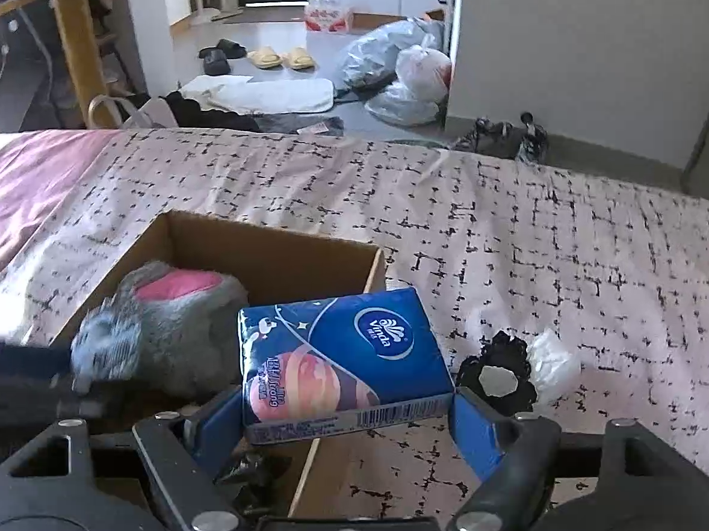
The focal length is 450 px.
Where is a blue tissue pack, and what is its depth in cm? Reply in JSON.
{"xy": [337, 365], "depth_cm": 13.6}
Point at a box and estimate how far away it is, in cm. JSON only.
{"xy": [330, 267], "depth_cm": 27.2}
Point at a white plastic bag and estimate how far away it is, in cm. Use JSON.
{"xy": [424, 70], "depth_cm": 130.9}
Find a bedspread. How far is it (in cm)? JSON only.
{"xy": [671, 303], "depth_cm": 33.8}
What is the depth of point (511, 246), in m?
0.40
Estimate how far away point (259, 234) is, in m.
0.27
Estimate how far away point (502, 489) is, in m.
0.06
